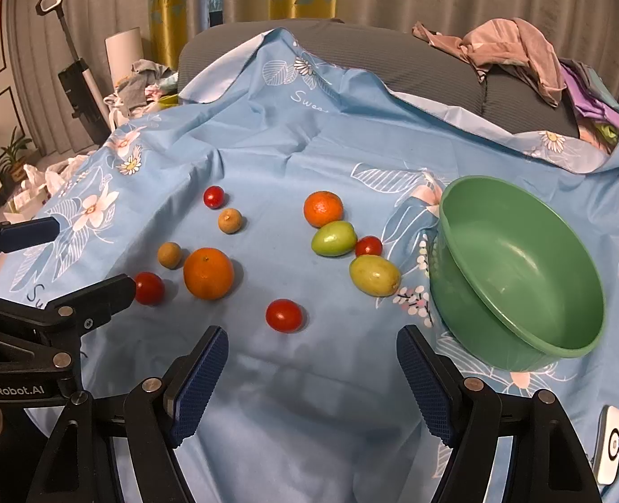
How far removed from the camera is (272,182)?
13.75 inches

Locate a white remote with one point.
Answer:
(610, 444)

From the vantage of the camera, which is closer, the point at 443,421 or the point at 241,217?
the point at 443,421

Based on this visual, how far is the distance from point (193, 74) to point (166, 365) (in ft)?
2.296

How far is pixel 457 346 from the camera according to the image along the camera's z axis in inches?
8.07

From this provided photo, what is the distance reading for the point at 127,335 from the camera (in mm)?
172

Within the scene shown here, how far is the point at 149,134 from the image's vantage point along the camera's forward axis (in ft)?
1.340

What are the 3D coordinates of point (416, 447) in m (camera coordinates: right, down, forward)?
(0.074, 0.136, 0.146)

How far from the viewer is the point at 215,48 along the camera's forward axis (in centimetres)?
52.6

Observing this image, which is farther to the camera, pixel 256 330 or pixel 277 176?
pixel 277 176

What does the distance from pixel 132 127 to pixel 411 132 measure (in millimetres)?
597

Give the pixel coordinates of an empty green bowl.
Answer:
(518, 272)

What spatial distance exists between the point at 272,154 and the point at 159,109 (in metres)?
0.528

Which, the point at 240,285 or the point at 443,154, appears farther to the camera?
the point at 443,154

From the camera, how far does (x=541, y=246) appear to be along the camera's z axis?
0.243m

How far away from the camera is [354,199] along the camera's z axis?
12.89 inches

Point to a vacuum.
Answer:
[76, 79]

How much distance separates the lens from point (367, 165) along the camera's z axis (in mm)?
330

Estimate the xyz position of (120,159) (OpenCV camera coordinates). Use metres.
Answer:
(-0.338, -0.165, 0.390)

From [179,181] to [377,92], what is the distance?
42.3 centimetres
